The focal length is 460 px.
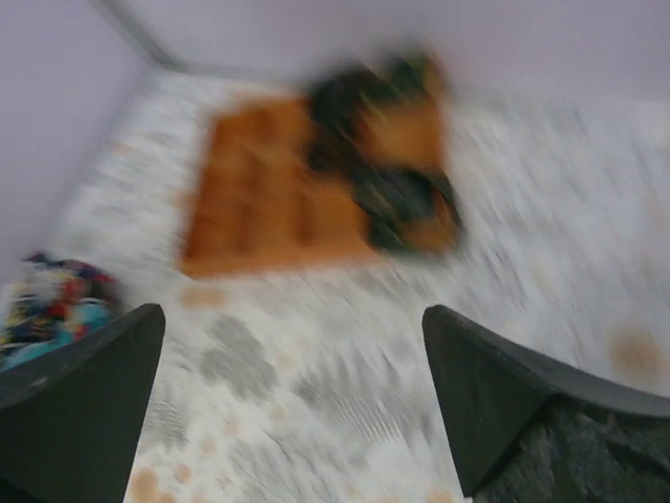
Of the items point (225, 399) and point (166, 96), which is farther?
point (166, 96)

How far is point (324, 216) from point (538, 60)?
296 millimetres

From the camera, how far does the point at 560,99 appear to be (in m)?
0.548

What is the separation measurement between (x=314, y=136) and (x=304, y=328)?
24.0 centimetres

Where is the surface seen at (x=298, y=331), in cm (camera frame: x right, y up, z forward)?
(-4.4, -9.4, 53.3)

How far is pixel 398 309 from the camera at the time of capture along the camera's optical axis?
503 millimetres

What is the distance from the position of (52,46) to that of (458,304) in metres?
0.782

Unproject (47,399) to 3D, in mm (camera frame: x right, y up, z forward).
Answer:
(-51, -26, 76)

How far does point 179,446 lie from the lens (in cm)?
51.9

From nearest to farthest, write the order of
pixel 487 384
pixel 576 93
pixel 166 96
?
1. pixel 487 384
2. pixel 576 93
3. pixel 166 96

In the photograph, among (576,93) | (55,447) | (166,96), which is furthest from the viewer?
(166,96)

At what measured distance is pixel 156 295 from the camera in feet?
2.078

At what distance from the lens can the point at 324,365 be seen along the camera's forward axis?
503 mm

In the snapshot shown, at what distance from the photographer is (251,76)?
0.785 metres

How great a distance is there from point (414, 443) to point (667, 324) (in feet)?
0.796

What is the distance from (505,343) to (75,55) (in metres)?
0.916

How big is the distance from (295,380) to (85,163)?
64.3 cm

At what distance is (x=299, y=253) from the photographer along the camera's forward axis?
52.7 cm

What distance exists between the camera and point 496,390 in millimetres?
98

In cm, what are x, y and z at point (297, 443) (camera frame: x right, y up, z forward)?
(-4.0, -20.2, 47.5)

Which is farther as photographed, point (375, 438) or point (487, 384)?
point (375, 438)

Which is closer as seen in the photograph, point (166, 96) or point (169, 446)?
point (169, 446)

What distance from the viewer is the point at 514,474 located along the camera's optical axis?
9.1cm
